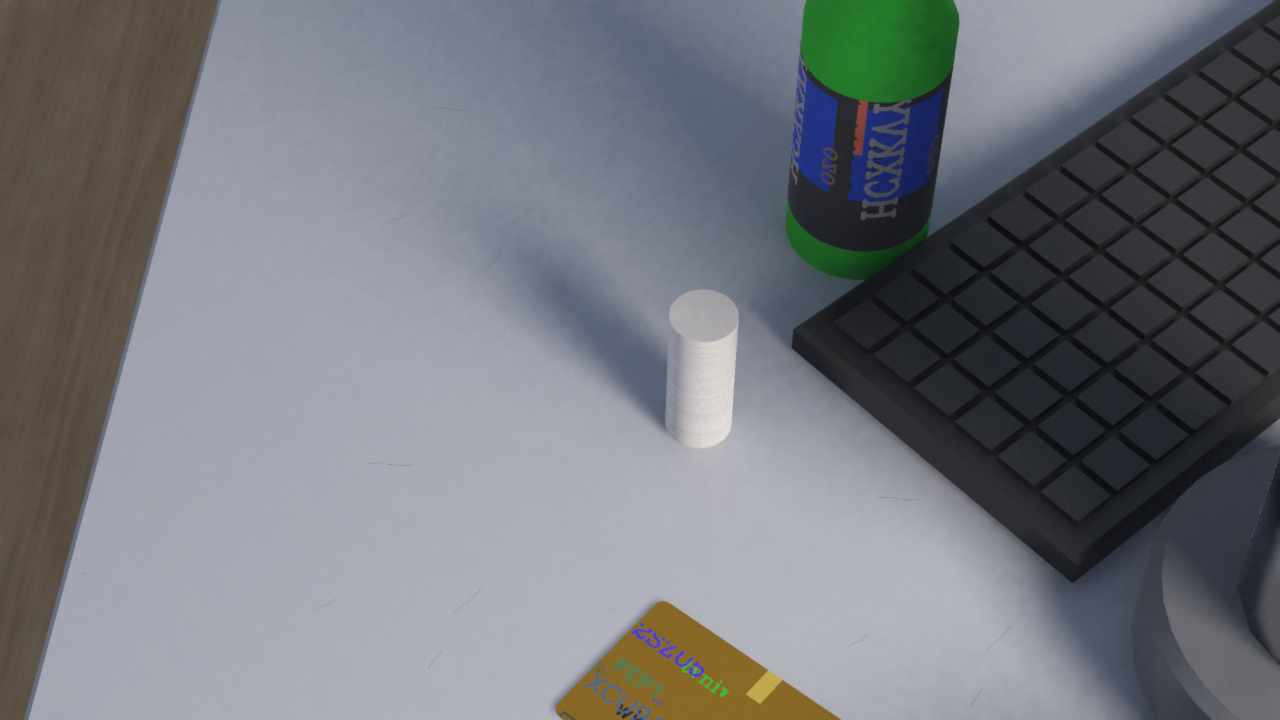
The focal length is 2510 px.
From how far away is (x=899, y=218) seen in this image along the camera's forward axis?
0.866 metres

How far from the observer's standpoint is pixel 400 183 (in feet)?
2.998

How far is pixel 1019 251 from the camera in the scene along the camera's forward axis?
87.8cm

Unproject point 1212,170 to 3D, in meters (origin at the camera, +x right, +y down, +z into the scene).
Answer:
(0.206, -0.068, 0.905)

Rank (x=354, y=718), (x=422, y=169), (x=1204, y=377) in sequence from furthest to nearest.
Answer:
(x=422, y=169)
(x=1204, y=377)
(x=354, y=718)

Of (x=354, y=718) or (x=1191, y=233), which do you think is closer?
(x=354, y=718)

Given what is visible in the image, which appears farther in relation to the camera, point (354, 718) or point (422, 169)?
point (422, 169)

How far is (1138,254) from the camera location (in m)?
0.873

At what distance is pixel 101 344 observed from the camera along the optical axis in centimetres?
184.7

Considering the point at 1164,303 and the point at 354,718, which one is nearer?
the point at 354,718

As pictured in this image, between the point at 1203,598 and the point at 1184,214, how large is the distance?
17.9 cm

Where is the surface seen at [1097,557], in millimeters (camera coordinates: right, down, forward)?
(146, 63, 803)

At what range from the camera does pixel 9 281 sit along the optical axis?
6.185 feet

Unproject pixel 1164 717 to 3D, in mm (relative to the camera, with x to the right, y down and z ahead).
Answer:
(159, 108, 761)

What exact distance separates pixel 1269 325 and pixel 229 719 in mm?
373

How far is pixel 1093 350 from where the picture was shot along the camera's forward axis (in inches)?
33.26

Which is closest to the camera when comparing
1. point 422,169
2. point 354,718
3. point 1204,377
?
point 354,718

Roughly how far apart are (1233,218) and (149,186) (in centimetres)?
122.1

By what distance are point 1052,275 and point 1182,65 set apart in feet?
0.410

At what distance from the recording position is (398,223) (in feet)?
2.956

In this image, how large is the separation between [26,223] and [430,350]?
1138 mm

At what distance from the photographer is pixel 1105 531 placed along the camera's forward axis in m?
0.800

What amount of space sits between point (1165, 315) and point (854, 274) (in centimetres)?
10.9
